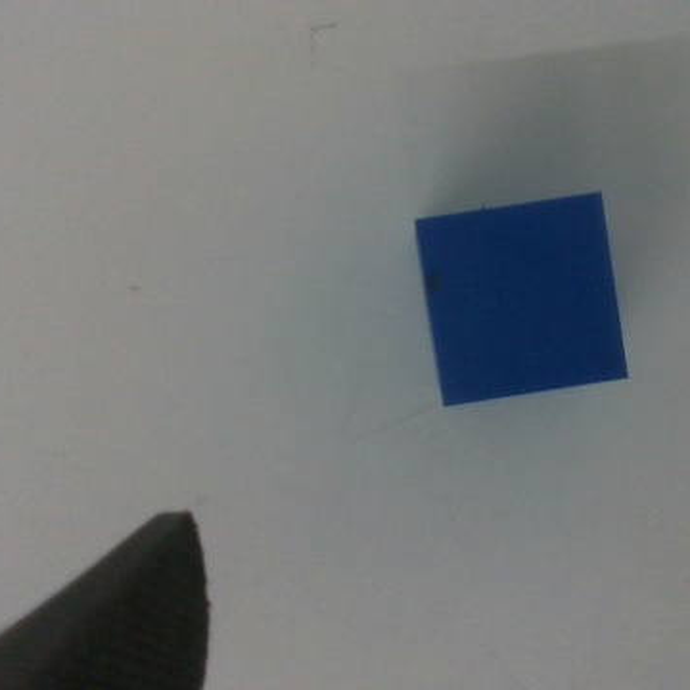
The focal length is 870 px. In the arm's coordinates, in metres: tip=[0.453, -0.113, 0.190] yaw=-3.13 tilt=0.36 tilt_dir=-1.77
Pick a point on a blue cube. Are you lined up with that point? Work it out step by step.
Blue cube: pixel (518, 276)
Where the gripper would land: (426, 438)
Gap right in the picture: about 0.024 m
Gap up in the picture: about 0.048 m
Picture right, in the arm's axes = (cos(yaw), sin(yaw)) = (cos(-3.13), sin(-3.13)) = (-1.000, -0.012)
Picture up, in the arm's axes = (-sin(yaw), cos(yaw)) = (0.012, -1.000)
Move = gap right * picture right + gap up * picture up = 0.024 * (-1.000, -0.012) + 0.048 * (0.012, -1.000) = (-0.023, -0.048) m
Target = tip + move = (0.453, -0.113) + (-0.023, -0.048) = (0.430, -0.161) m
Distance to move = sqrt((-0.023)^2 + (-0.048)^2) = 0.053 m
Lined up (within 0.02 m)? 0.053 >= 0.02, so no
